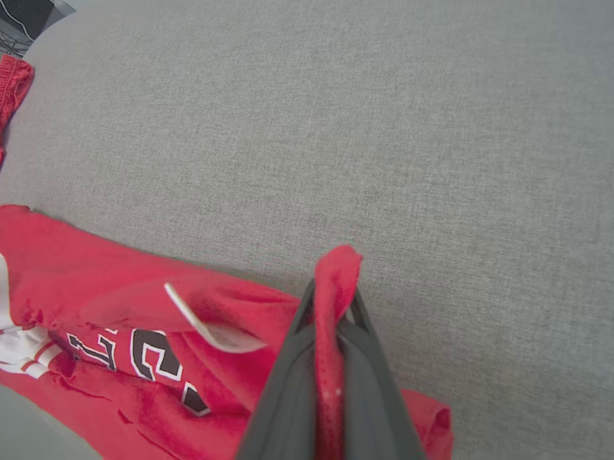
> need distance the surface at (271,30) to the surface at (197,419)
265 mm
> need distance the surface at (270,39) to the surface at (487,349)
243 mm
> need distance the surface at (96,320) to the surface at (462,414)
217 mm
> I'd like to know which is nearer the camera: the surface at (270,39) or the surface at (487,349).
The surface at (487,349)
> From the camera, how far is the surface at (96,320)?
203 mm
> What depth would a depth sensor at the camera report for the surface at (197,419)?
175 mm
> I'd like the distance from the camera to the surface at (271,30).
243 mm
